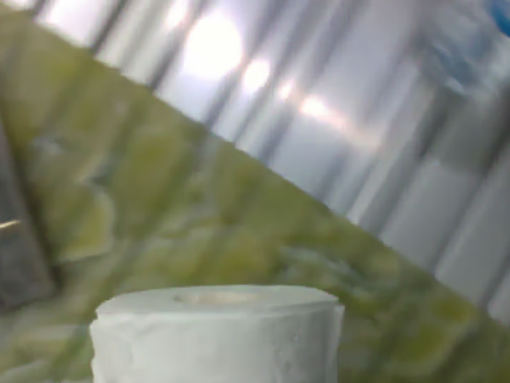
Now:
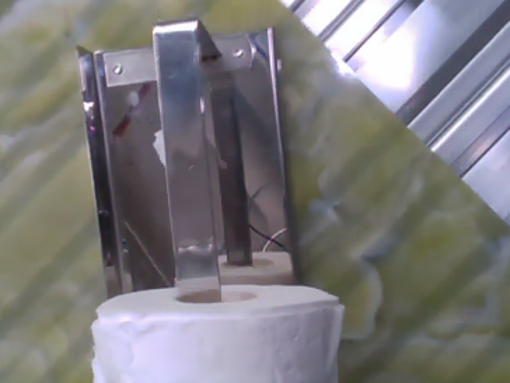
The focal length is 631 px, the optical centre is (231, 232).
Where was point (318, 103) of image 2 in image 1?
[21, 50]
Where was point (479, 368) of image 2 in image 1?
[212, 256]
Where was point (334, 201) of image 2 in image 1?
[53, 134]
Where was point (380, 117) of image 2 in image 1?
[79, 53]
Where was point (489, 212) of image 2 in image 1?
[192, 119]
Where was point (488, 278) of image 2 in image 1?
[203, 176]
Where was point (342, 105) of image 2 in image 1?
[43, 49]
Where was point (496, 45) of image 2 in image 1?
out of view
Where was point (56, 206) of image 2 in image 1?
out of view
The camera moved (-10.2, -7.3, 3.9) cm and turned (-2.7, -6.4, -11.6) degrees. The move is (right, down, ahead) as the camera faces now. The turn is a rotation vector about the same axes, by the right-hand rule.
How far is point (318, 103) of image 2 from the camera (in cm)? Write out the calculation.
Match in image 1: (21, 50)
Lens distortion: small
Corrected for the turn = (21, 50) rotated by (2.7, 6.4, 11.6) degrees = (137, -8)
Parallax in x = 137 − 318 = -181 px
Pixels from centre = 137 − 231 = -94 px
Depth = (focal length × move right − pixels from centre × move ahead) ÷ parallax = (631 × (-10.2) − (-94) × 3.9) ÷ (-181) = (-6436.2 − (-366.6)) ÷ (-181) = -6069.6 ÷ (-181) = 33.5 cm
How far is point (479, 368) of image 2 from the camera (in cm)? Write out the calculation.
Match in image 1: (212, 256)
Lens distortion: small
Corrected for the turn = (212, 256) rotated by (2.7, 6.4, 11.6) degrees = (281, 229)
Parallax in x = 281 − 479 = -198 px
Pixels from centre = 281 − 231 = 50 px
Depth = (focal length × move right − pixels from centre × move ahead) ÷ parallax = (631 × (-10.2) − 50 × 3.9) ÷ (-198) = (-6436.2 − 195) ÷ (-198) = -6631.2 ÷ (-198) = 33.5 cm
